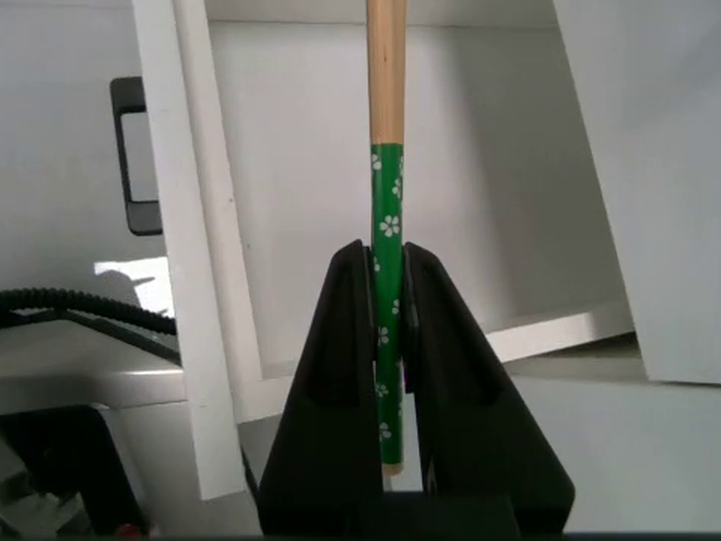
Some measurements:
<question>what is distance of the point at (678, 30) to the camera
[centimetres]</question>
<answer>about 21.1 centimetres</answer>
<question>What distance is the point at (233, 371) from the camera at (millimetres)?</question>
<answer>about 217 millimetres</answer>
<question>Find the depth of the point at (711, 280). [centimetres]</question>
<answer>about 21.1 centimetres</answer>
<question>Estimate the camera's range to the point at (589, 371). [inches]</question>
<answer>about 11.2 inches</answer>
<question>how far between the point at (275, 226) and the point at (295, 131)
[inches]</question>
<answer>about 3.2 inches</answer>
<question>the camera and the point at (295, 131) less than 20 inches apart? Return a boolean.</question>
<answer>true</answer>
